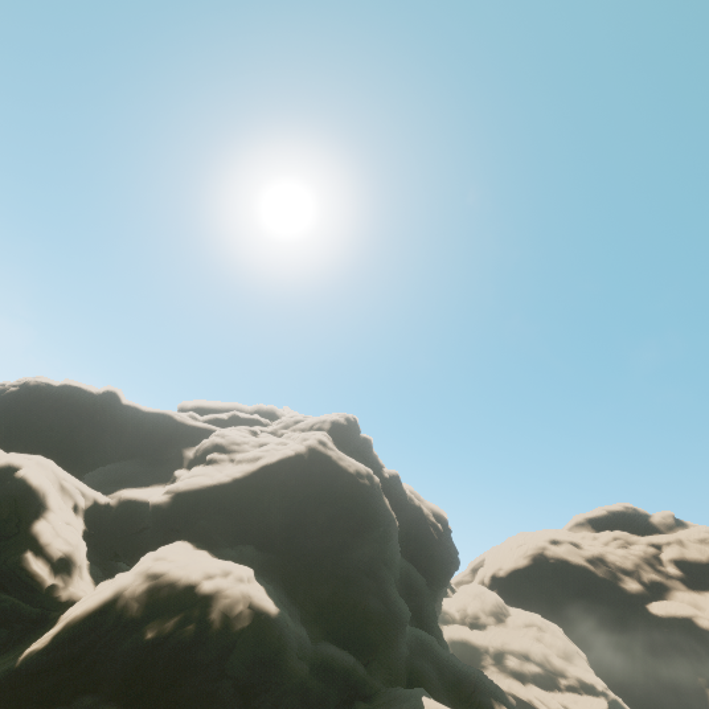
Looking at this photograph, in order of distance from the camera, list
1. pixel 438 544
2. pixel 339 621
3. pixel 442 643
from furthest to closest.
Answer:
pixel 438 544 > pixel 442 643 > pixel 339 621

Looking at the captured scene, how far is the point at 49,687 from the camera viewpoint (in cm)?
1812

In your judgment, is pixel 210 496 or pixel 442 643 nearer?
pixel 210 496

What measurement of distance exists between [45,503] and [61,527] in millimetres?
1687

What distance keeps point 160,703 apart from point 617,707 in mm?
74529

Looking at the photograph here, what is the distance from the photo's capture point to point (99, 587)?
76.7 ft

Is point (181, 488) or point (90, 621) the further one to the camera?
point (181, 488)

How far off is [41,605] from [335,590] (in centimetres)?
2093

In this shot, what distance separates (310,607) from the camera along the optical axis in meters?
32.1

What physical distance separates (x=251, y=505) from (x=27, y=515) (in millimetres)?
17663

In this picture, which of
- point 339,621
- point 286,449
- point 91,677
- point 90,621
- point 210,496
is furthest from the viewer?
point 286,449

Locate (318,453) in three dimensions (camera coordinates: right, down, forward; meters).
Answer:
(-3.89, 10.45, 43.62)

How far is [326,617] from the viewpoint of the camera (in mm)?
32673

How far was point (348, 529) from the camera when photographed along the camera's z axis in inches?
1504

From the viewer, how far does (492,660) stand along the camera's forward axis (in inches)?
2884

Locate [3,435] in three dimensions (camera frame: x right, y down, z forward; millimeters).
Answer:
(-37149, 8798, 43246)

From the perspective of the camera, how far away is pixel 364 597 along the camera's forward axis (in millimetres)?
34199

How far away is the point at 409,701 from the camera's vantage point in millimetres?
25193

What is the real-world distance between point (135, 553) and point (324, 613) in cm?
1514

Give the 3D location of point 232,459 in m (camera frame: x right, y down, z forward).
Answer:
(-12.36, 10.75, 41.80)

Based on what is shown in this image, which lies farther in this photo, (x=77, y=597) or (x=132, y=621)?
(x=77, y=597)

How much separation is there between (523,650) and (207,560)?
2796 inches

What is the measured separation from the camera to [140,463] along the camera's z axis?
42089 mm
